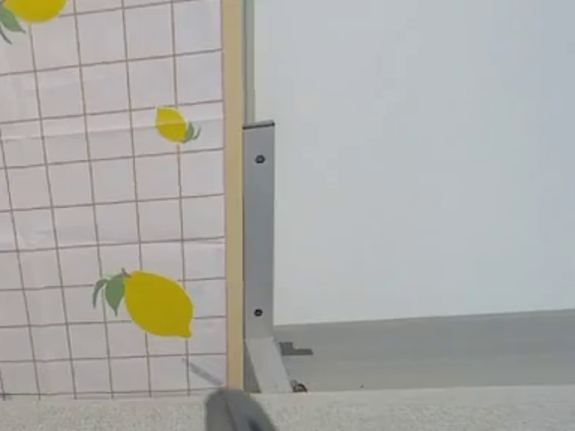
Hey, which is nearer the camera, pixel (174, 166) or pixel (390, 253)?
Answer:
pixel (174, 166)
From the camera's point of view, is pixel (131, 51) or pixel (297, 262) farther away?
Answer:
pixel (297, 262)
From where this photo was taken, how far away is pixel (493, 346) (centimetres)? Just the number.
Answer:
118.4
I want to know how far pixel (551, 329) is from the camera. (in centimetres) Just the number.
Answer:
118.7
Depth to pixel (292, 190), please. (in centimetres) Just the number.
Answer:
106.8
